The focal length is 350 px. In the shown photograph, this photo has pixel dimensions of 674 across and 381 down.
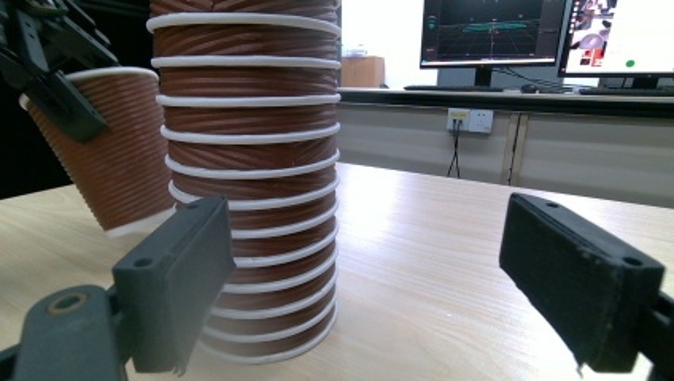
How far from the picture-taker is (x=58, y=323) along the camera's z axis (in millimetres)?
56

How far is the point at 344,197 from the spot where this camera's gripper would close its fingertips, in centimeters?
31.1

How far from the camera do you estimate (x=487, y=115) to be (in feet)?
4.255

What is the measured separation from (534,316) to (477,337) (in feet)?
0.149

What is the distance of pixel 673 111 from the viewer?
99.9 cm

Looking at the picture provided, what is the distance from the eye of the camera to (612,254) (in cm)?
6.6

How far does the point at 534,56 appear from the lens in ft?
4.830

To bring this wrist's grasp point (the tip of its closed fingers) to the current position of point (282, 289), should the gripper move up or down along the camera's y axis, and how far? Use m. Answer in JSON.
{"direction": "down", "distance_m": 0.038}

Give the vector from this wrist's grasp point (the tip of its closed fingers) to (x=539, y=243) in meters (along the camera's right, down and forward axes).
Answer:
(0.040, 0.005, -0.029)

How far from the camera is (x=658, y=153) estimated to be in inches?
42.29

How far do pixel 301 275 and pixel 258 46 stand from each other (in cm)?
10.3

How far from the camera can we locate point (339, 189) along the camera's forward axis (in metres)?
0.457

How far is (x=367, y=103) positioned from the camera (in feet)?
5.198

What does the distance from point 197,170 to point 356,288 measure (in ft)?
0.456

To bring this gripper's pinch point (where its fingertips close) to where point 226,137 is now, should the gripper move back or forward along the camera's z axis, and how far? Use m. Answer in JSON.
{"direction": "forward", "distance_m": 0.024}

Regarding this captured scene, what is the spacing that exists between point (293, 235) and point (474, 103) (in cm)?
131.3

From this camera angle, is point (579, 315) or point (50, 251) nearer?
point (579, 315)

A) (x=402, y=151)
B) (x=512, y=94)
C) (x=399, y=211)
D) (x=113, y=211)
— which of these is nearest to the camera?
(x=113, y=211)

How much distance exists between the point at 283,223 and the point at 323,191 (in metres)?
0.024

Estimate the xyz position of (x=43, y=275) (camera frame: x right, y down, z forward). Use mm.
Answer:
(-212, 61, 248)

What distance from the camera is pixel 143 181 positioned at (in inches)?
9.60

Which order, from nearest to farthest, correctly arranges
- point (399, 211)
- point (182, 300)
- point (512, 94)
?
point (182, 300) → point (399, 211) → point (512, 94)

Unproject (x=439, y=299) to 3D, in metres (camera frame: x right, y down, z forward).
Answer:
(0.068, 0.071, 0.225)

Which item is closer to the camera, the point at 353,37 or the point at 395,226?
the point at 395,226

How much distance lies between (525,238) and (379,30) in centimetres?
470.5

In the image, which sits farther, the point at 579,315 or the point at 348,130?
the point at 348,130

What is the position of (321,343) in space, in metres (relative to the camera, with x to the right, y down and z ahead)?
(-0.007, 0.083, 0.186)
